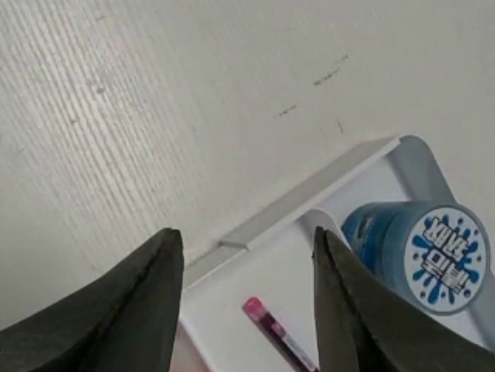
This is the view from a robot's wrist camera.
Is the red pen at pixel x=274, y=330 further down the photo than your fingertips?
Yes

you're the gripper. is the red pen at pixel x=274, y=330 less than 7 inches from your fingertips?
No

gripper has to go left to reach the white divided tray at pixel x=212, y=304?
Yes

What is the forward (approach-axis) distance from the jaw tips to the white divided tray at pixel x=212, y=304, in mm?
Around 85 millimetres

